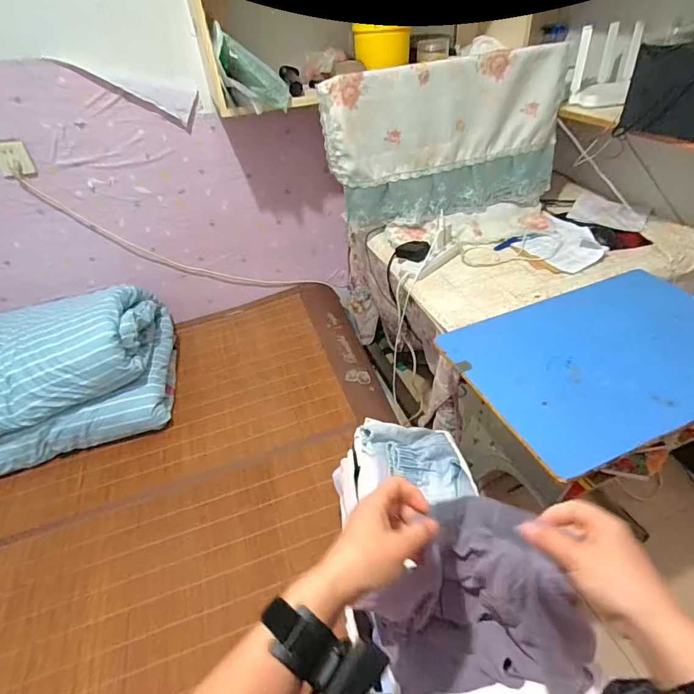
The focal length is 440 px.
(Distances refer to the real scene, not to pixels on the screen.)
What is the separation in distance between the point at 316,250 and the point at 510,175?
0.759 meters

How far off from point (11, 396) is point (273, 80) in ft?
3.447

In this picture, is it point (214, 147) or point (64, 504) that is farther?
point (214, 147)

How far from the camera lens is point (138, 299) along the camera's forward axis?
1.408 metres

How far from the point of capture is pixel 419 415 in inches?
65.43

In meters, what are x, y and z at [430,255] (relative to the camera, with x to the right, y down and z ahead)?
(0.233, -0.254, 1.223)

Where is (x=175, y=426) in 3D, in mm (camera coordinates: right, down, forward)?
(-515, 239, 1319)

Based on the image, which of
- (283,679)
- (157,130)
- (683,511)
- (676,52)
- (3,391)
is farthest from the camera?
(683,511)

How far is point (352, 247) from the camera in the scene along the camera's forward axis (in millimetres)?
1699

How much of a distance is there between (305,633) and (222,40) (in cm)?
115.2

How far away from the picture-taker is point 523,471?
885 millimetres

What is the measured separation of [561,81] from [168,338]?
4.626 ft

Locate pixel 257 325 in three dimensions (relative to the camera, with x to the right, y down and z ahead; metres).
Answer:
(-0.344, -0.083, 1.682)

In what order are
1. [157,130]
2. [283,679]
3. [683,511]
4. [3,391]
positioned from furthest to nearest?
[683,511] → [157,130] → [3,391] → [283,679]

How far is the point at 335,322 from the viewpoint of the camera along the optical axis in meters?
1.659

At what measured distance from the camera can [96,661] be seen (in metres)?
0.871

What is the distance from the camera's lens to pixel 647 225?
1.352 m

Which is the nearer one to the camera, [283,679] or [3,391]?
[283,679]

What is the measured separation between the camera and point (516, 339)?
0.981 metres

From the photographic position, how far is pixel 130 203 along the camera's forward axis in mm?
1443

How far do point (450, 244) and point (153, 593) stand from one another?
1149 mm

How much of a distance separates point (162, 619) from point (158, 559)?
13.2 cm
